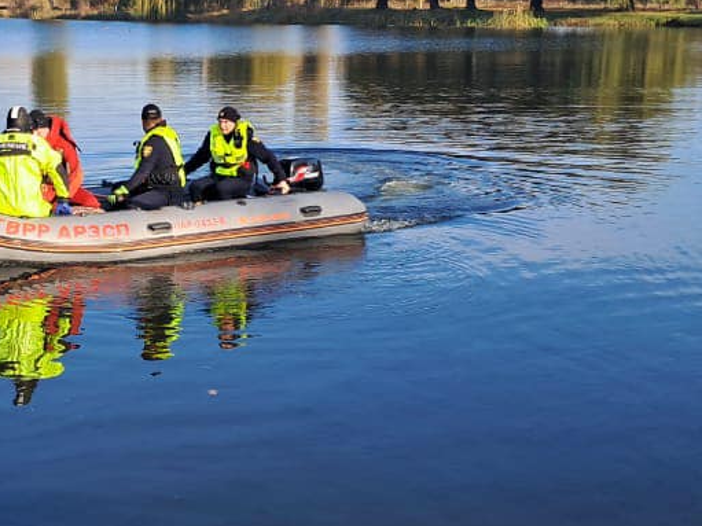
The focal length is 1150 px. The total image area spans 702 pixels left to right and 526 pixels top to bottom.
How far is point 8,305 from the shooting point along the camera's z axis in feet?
34.8

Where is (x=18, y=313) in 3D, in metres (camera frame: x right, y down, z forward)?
(-3.07, 0.48, 10.34)

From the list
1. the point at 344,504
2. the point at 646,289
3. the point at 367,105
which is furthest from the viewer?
the point at 367,105

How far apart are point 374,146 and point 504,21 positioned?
159ft

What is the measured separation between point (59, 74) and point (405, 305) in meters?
29.8

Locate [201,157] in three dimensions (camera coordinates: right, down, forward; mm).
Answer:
(-1881, -1332, 14330)

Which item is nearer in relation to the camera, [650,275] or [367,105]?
[650,275]

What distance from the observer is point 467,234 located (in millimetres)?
13929

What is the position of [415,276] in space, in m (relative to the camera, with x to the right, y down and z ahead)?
(0.64, 0.14, 11.98)

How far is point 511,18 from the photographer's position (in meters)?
67.5

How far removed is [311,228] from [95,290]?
9.86 ft

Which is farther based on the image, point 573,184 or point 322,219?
point 573,184

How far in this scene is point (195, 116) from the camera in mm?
26148

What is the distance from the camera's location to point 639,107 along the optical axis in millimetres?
28232

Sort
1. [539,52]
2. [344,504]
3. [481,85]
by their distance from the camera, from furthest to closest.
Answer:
[539,52] > [481,85] > [344,504]

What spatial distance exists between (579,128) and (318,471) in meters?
18.3

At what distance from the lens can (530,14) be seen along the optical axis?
229 ft

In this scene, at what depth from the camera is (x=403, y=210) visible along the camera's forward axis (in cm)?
1538

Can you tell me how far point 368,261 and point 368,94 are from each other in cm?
1932

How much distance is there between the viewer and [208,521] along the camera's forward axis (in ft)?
20.8

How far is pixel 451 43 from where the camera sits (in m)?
57.2

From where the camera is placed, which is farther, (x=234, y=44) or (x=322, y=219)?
(x=234, y=44)

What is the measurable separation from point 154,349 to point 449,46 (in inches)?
1857
